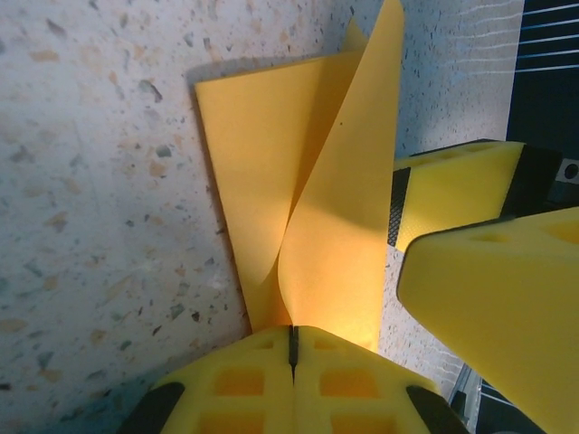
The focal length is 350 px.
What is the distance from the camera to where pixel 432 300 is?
6.8 cm

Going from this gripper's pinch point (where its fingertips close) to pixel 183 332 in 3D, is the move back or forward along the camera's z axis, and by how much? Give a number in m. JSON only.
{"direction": "back", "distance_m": 0.019}

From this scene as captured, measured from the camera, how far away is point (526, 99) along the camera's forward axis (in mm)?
506

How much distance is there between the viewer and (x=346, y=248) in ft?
0.33

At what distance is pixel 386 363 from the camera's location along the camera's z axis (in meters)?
0.07

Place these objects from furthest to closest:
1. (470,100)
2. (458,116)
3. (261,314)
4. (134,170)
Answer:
(470,100) > (458,116) > (261,314) > (134,170)

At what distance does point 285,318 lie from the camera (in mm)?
95

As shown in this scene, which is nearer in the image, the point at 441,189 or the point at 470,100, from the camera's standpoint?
the point at 441,189

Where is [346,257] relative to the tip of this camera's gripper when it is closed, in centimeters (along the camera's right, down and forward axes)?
(1.5, -2.3, 0.9)

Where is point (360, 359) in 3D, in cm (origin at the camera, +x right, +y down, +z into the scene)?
(1.4, 2.9, 7.1)

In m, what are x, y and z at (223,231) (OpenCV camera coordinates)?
(-0.015, 0.003, 0.079)

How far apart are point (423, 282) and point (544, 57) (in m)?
0.58

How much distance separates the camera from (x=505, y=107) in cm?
41.0

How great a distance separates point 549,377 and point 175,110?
0.256ft

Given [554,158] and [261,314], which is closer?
[261,314]

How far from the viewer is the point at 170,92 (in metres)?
0.06

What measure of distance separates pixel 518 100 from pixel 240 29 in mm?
573

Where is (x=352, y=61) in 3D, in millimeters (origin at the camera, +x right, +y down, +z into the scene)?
(18, -45, 100)

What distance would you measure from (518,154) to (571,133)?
486mm

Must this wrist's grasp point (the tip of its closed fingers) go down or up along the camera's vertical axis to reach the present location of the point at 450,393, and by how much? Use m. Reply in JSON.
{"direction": "down", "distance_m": 0.158}

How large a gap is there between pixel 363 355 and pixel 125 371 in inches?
1.82

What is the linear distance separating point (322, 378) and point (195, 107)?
0.190 feet

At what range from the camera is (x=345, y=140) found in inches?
3.65

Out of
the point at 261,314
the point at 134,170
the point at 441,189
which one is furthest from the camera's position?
the point at 441,189

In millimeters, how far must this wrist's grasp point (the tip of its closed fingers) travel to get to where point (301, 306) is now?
11

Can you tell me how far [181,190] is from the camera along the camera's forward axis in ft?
0.23

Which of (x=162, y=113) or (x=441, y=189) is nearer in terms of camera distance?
(x=162, y=113)
